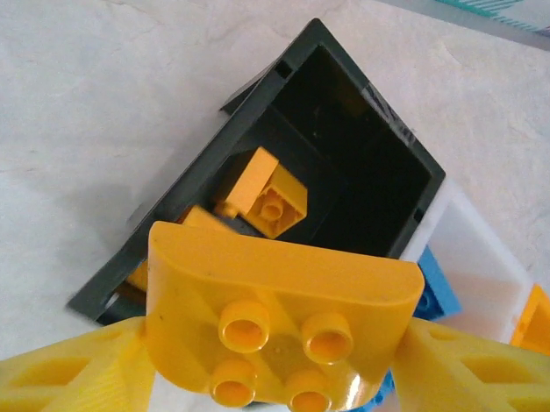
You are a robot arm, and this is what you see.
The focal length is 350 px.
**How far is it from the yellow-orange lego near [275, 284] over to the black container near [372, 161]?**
Estimated: 0.171m.

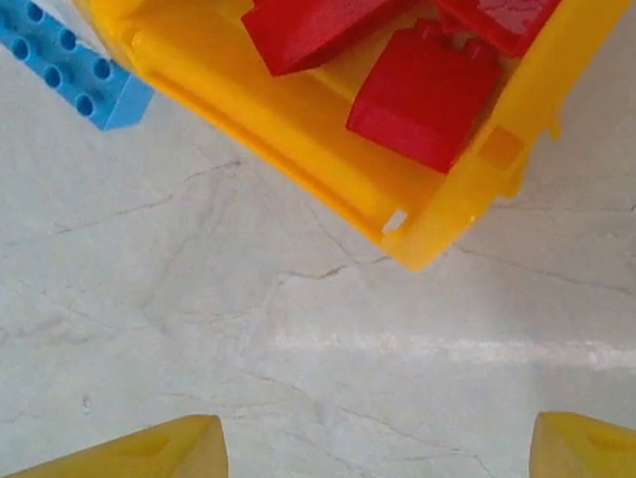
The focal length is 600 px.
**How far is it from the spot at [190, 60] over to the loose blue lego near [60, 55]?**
Estimated: 0.074m.

